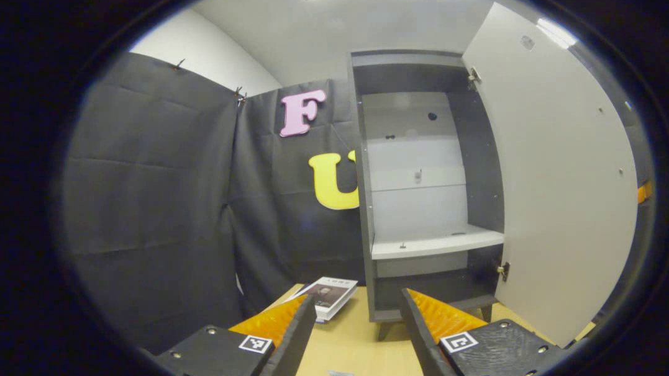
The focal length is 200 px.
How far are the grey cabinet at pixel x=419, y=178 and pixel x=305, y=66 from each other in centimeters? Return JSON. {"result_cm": 286.3}
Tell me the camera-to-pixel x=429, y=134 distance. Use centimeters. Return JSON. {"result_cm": 76.1}
